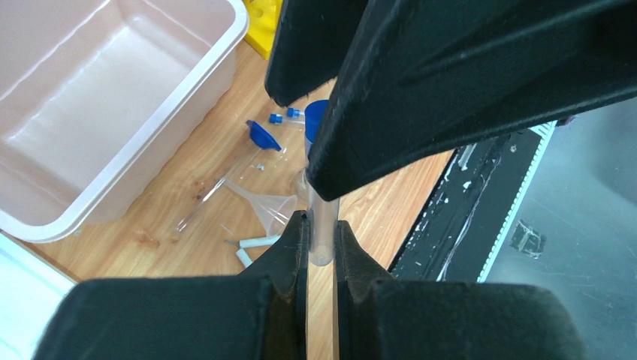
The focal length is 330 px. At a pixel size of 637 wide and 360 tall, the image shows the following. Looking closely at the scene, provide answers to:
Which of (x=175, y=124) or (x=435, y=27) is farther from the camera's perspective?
(x=175, y=124)

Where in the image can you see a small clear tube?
(320, 251)

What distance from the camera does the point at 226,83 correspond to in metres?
0.42

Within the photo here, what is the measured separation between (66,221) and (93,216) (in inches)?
2.05

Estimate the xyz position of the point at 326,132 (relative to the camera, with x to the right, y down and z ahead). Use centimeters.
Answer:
(0.0, -1.1, 7.2)

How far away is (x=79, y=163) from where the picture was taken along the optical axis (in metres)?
0.40

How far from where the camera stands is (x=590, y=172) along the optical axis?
0.55 meters

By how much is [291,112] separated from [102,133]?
24.5cm

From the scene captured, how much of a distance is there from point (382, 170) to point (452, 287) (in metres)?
0.05

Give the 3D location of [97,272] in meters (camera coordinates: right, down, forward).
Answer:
(-0.273, 0.107, 0.386)

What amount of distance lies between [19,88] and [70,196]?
13.6 cm

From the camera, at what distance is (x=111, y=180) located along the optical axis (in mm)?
273

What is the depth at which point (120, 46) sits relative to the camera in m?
0.44

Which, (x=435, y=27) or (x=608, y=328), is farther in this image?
(x=608, y=328)

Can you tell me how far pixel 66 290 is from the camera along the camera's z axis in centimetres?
36.9

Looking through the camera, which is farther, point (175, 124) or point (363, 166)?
point (175, 124)

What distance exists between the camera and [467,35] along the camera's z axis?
0.06 meters

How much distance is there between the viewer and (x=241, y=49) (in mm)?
470
